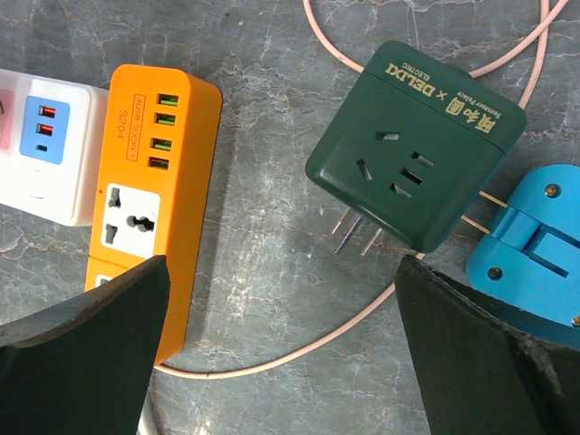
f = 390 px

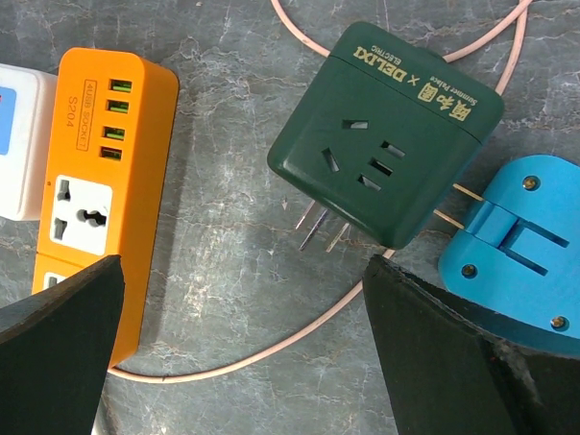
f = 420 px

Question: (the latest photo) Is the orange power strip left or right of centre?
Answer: left

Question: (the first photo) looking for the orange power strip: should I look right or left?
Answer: left

